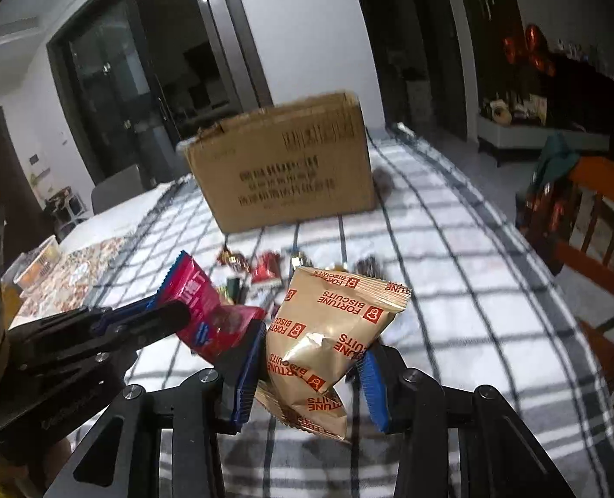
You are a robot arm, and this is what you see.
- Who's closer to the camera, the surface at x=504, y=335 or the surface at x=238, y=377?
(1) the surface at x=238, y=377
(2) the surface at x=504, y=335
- 1
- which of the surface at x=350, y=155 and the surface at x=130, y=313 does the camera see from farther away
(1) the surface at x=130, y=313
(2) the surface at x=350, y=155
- 2
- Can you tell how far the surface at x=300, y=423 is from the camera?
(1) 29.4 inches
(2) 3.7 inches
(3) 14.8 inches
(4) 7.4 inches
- 2
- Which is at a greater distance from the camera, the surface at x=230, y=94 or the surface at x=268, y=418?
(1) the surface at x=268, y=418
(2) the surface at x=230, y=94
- 2
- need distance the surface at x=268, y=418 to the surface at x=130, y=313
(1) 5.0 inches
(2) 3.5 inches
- 1
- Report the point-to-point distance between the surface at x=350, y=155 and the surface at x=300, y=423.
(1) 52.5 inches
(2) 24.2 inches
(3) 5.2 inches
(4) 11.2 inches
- 4
